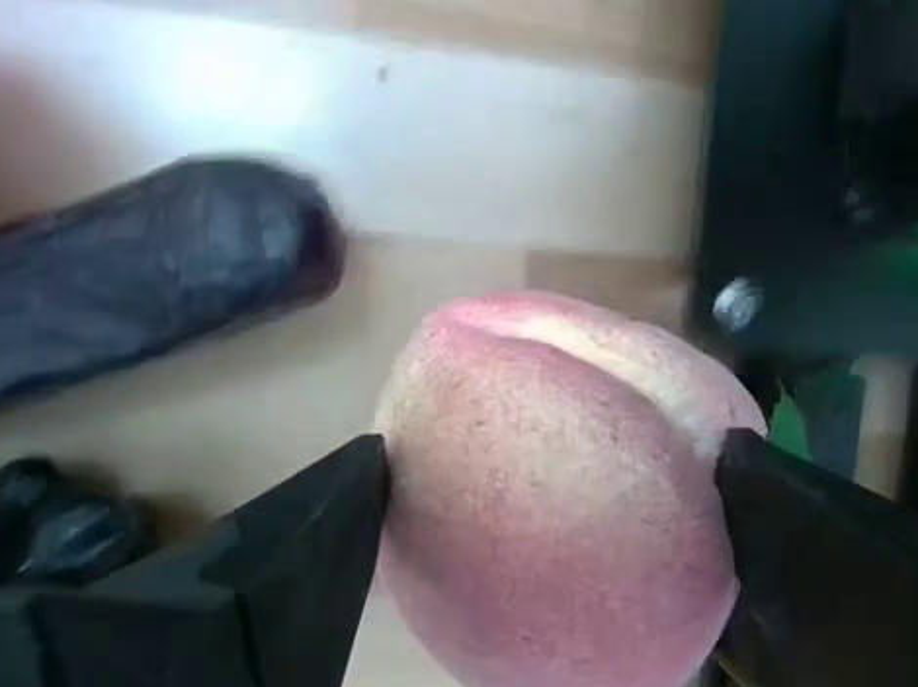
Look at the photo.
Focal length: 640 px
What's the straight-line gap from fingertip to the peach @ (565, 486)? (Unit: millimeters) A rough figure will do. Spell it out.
Fifteen millimetres
